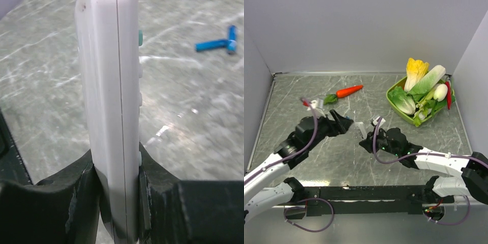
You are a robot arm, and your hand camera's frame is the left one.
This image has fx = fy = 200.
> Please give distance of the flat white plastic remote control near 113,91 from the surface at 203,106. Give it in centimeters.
Estimated: 22.8 centimetres.
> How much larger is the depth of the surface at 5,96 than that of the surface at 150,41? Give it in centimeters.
Just about 7.7 centimetres.
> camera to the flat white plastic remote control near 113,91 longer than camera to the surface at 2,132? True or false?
False
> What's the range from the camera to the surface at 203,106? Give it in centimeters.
The camera is 26.5 centimetres from the surface at 203,106.
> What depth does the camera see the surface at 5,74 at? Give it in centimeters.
Maybe 42.9 centimetres.
